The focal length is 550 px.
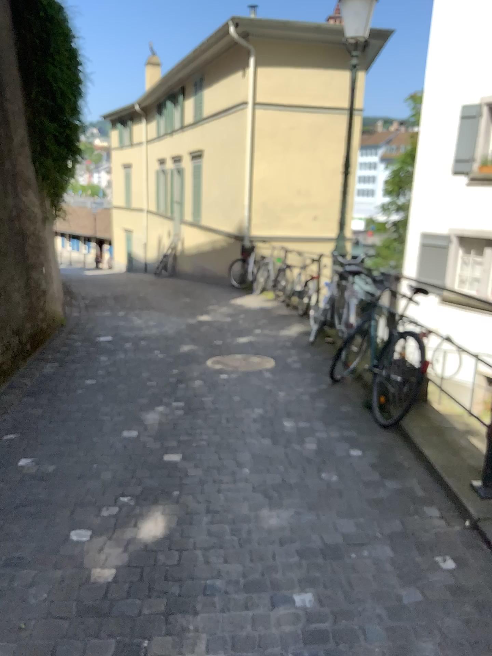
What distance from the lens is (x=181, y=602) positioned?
207 centimetres

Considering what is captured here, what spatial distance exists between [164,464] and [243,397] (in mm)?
1381

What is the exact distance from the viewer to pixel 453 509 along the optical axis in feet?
8.92

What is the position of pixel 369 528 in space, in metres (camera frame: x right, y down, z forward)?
(0.56, 0.93, 2.56)

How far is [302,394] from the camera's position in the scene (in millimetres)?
4637

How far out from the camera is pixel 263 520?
2639mm

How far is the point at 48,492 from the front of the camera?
2.93 metres

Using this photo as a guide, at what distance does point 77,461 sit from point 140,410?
96 cm

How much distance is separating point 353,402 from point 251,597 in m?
2.52

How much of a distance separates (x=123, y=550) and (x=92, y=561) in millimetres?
134

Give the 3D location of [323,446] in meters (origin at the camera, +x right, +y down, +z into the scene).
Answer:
(0.48, 0.77, 3.54)

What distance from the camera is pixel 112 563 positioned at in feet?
7.56

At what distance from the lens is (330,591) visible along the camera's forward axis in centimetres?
212

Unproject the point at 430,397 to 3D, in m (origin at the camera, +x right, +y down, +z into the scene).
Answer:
(1.41, 0.55, 4.26)

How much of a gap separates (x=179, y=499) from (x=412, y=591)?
123cm

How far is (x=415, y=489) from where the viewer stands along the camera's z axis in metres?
2.93

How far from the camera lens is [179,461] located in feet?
10.9
